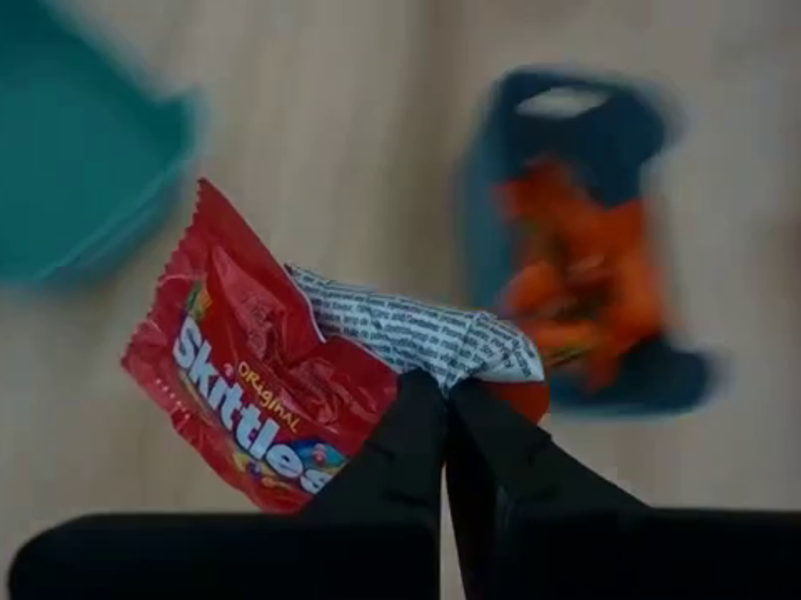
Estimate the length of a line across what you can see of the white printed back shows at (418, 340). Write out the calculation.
Actual size ≈ 4.7 cm
Opposite edges: (318, 316), (542, 370)
Size in pixels = sqrt((542 - 318)^2 + (370 - 316)^2) = 230 px
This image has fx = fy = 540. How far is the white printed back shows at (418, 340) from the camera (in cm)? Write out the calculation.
Distance = focal length * actual size / size in pixels = 540 * 4.7 / 230 = 11.0 cm
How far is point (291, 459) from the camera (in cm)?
12.1
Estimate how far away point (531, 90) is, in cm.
25.3
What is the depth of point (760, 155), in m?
0.350
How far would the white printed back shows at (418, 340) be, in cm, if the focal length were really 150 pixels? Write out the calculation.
Distance = focal length * actual size / size in pixels = 150 * 4.7 / 230 = 3.1 cm
